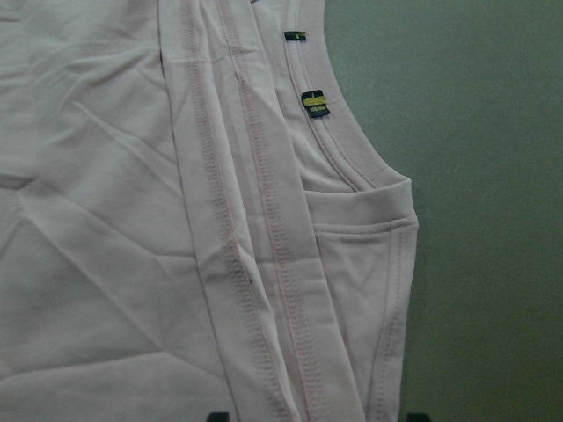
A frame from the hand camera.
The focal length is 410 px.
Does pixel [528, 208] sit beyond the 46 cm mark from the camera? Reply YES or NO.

NO

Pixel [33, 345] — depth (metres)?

0.165

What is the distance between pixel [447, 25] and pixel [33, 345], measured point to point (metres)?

0.274

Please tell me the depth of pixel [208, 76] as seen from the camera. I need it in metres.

0.222

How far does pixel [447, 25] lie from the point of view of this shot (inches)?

9.7

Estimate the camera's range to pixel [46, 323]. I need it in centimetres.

16.8

